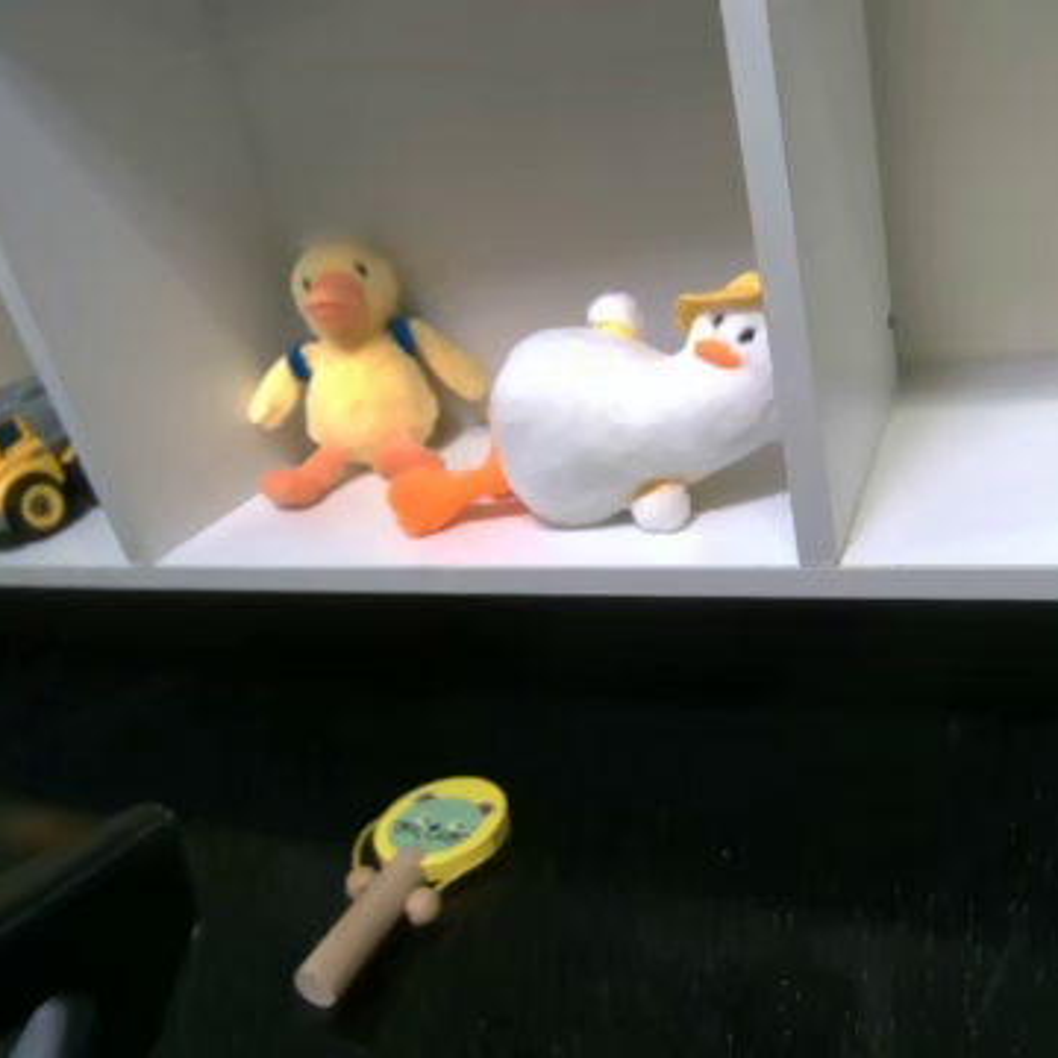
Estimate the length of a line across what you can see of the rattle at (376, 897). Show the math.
Actual size ≈ 9.6 cm
Edge pixels: (295, 986), (484, 780)
Apparent size = √((484 − 295)² + (986 − 780)²) = 280 px
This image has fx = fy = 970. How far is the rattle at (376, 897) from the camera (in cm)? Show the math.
Depth = focal length × actual size ÷ apparent size = 970 × 9.6 ÷ 280 = 33.3 cm
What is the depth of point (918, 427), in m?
0.409
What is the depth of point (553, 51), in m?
0.435
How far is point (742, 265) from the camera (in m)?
0.456
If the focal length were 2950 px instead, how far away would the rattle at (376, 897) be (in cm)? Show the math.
Depth = focal length × actual size ÷ apparent size = 2950 × 9.6 ÷ 280 = 101.1 cm
